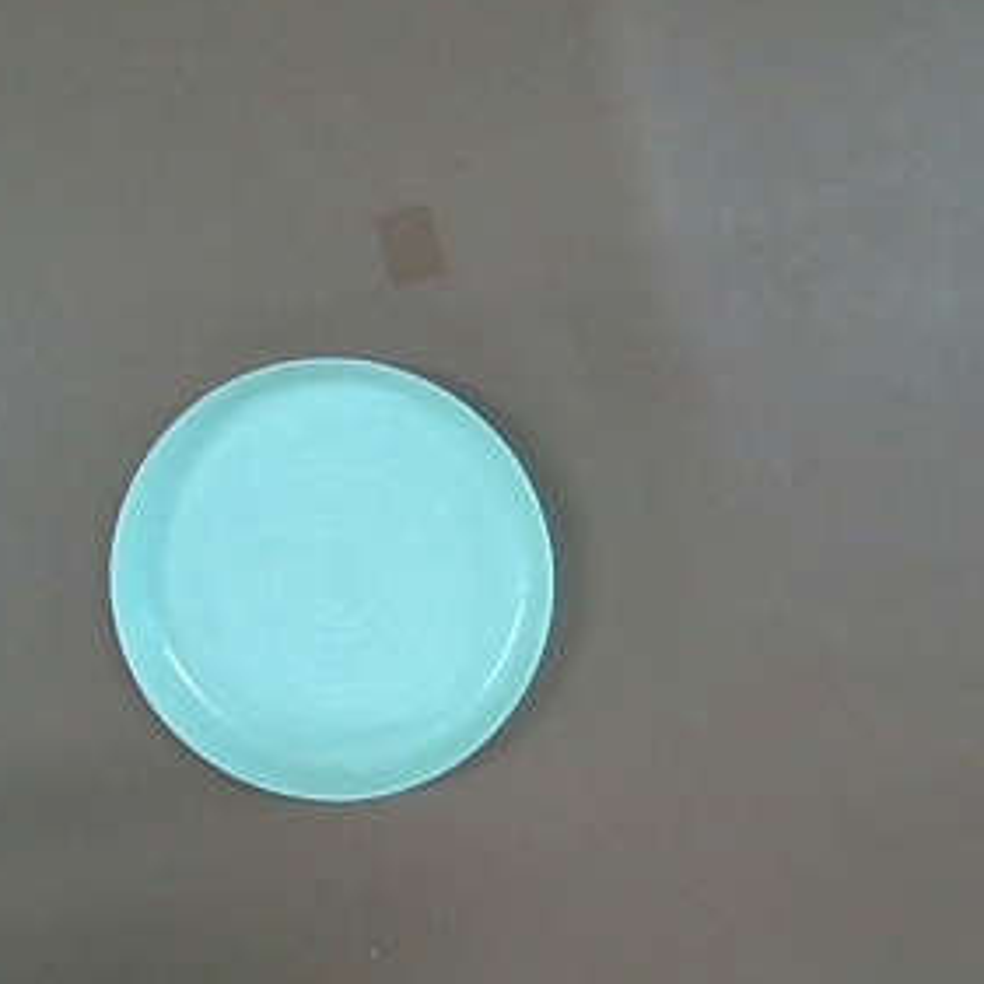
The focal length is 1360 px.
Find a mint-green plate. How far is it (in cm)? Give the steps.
Location: (327, 569)
Edge pixels: (175, 422), (487, 734)
Apparent size = sqrt((487 - 175)^2 + (734 - 422)^2) = 441 px
Actual size ≈ 18.5 cm
Distance from the camera = focal length * actual size / apparent size = 1360 * 18.5 / 441 = 57.1 cm
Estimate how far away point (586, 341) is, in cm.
56.8
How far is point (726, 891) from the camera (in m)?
0.589
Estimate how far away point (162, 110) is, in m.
0.560
